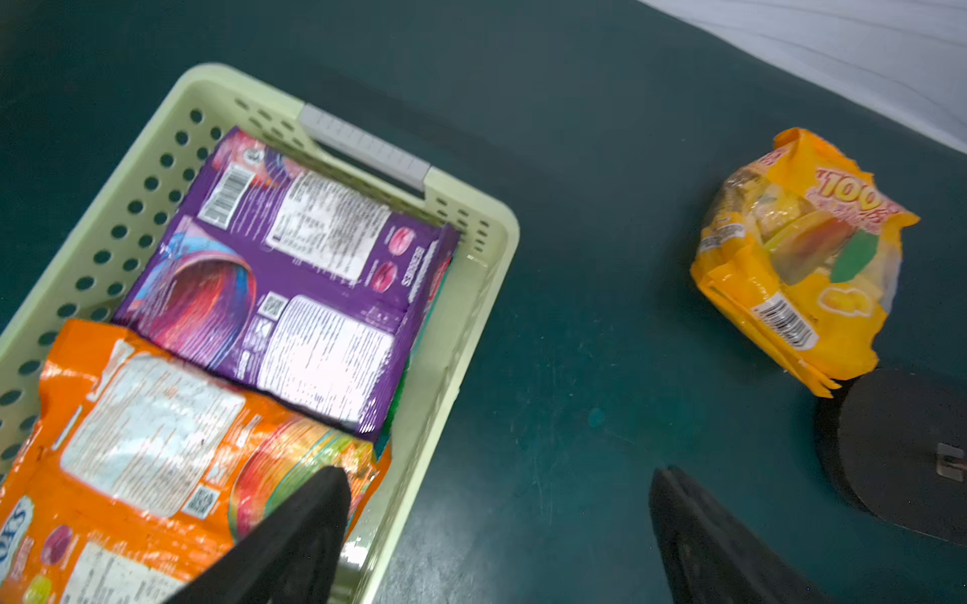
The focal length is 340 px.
Question: How far away along the pointing direction is the orange candy bag at pixel (159, 458) from the gripper fingertips?
Answer: About 2.4 inches

Question: My fingers vs the yellow bag at pixel (801, 252): how far apart, left to right?
Answer: Right 9.2 inches

Question: How far the fingers are from the basket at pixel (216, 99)?
Answer: About 10.3 inches

